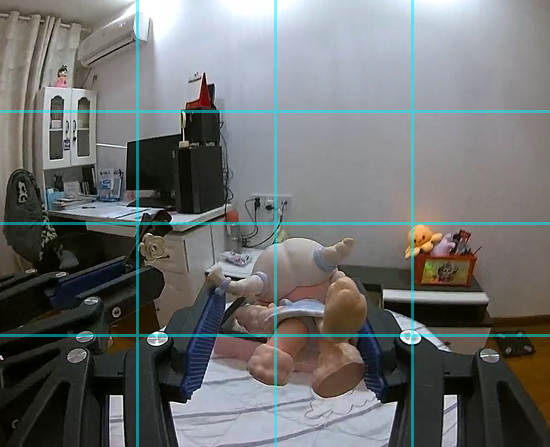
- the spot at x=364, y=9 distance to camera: 122.4 cm.
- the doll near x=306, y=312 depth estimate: 8.9 cm.
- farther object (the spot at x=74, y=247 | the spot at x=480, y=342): The spot at x=74, y=247.
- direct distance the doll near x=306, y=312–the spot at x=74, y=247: 202.6 cm.
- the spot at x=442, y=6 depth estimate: 105.7 cm.
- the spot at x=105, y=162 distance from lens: 209.8 cm.
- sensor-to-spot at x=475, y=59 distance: 107.8 cm.
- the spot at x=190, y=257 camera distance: 133.8 cm.
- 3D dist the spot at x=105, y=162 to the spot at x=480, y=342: 289.0 cm.
